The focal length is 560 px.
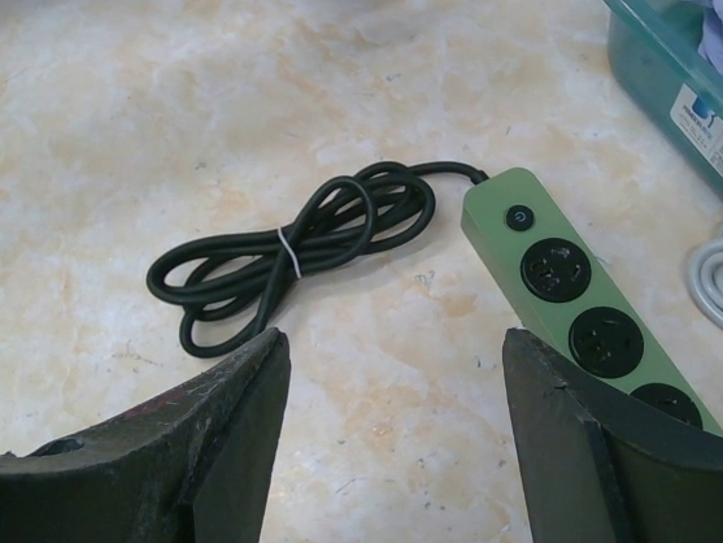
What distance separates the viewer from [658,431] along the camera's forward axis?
77 mm

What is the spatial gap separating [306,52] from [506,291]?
0.233 meters

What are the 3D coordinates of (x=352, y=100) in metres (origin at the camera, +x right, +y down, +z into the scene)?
(-0.006, -0.118, 0.388)

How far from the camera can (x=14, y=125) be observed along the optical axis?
423mm

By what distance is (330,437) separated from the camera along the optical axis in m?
0.301

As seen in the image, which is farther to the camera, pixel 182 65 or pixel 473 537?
pixel 182 65

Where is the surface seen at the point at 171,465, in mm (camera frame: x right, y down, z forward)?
(-25, 26, 78)

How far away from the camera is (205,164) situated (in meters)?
0.384

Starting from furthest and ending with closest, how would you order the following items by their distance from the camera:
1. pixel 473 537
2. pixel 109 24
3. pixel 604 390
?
pixel 109 24, pixel 473 537, pixel 604 390

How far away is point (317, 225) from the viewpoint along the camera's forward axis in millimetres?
328

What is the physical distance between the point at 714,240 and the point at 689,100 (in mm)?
78

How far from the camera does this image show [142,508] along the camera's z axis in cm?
6.9

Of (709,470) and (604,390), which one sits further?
(604,390)

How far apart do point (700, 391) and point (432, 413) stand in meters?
0.141

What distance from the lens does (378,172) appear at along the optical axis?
33.5 centimetres

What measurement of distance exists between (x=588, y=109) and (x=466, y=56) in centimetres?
9.4

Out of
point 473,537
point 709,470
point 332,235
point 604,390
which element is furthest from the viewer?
point 332,235

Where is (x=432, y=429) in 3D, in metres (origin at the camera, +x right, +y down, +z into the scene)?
(0.038, 0.083, 0.294)

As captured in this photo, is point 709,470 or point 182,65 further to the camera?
point 182,65

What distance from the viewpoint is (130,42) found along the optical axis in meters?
0.441

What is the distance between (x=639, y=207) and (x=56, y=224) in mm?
370

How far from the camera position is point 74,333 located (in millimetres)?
349

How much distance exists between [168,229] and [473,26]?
0.255 meters
